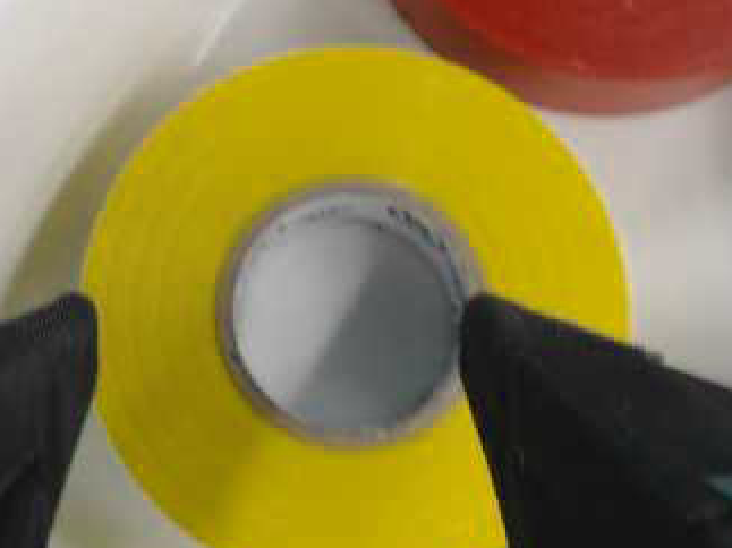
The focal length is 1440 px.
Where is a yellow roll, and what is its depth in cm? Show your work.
Position in the image: (209, 399)
Endpoints: (203, 547), (475, 76)
Span in pixels = √((475 − 203)² + (547 − 76)²) = 544 px
True span ≈ 7.4 cm
Depth = focal length × true span / span in pixels = 1440 × 7.4 / 544 = 19.6 cm
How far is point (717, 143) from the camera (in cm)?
21.9
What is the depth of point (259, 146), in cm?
19.8
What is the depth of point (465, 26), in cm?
20.5
